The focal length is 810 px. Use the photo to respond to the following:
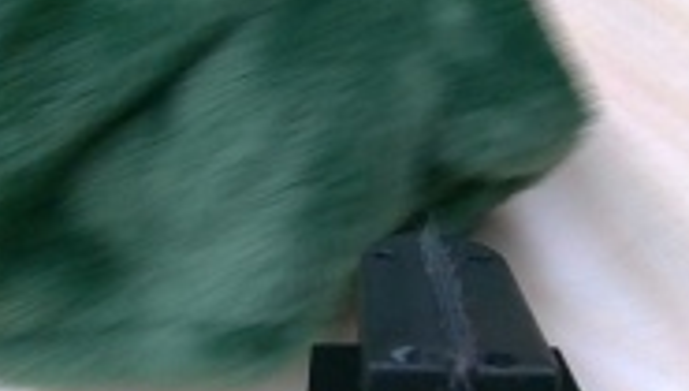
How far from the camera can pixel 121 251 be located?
0.467 feet

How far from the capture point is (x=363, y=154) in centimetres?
13.9

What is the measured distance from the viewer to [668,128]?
20.1 cm

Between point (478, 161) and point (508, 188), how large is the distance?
14 mm

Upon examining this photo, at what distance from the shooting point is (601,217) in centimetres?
18.7

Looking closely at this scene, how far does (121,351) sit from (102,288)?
12 millimetres

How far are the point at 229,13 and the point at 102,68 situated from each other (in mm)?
23

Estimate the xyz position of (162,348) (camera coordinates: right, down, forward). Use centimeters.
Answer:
(-3.2, 2.7, 14.0)

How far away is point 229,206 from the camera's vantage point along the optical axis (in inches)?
5.41

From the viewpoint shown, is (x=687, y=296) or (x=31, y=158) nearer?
(x=31, y=158)

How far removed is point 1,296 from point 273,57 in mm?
62

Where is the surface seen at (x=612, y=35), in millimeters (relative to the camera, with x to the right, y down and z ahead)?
(73, -43, 221)

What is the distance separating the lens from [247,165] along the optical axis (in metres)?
0.137

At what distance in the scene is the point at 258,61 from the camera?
138 millimetres

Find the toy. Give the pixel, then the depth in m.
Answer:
(154, 109), 0.140 m

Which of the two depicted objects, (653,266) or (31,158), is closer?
(31,158)

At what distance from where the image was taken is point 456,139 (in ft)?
0.502
